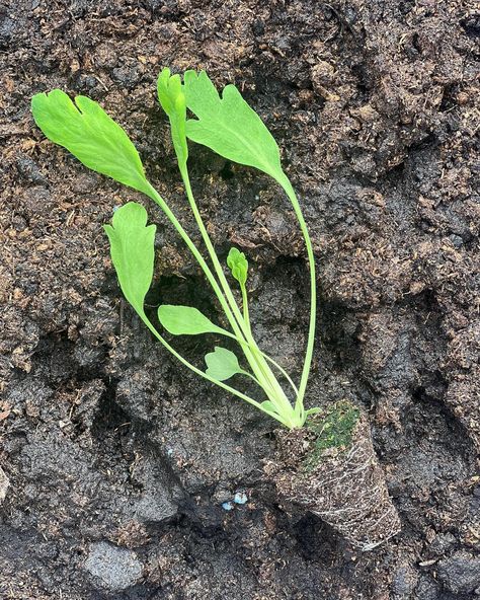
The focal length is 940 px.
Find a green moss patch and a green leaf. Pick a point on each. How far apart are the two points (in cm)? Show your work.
Green moss patch: pixel (331, 431), depth ≈ 27.9 cm
Green leaf: pixel (89, 136), depth ≈ 26.6 cm
Difference across the image ≈ 11.0 cm
Depth difference = 27.9 - 26.6 = 1.3 cm
Total distance = √(difference across the image² + depth difference²) = √(11.0² + 1.3²) = 11.1 cm
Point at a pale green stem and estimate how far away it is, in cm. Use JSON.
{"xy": [230, 297], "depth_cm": 28.2}
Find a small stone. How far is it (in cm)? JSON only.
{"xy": [112, 566], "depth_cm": 29.0}
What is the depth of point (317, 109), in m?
0.299
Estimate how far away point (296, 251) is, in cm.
29.7
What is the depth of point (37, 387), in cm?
29.5
